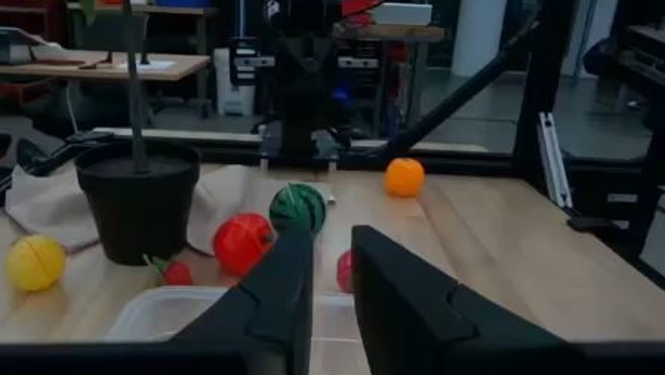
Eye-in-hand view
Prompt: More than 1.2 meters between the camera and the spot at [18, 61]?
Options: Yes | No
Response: Yes

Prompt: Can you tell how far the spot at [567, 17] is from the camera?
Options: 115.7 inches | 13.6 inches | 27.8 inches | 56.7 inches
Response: 27.8 inches

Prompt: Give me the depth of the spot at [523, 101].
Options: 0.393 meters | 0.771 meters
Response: 0.771 meters

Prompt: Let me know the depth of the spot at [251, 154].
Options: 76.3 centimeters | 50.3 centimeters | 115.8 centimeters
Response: 76.3 centimeters

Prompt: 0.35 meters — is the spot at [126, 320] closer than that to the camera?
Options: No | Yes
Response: Yes

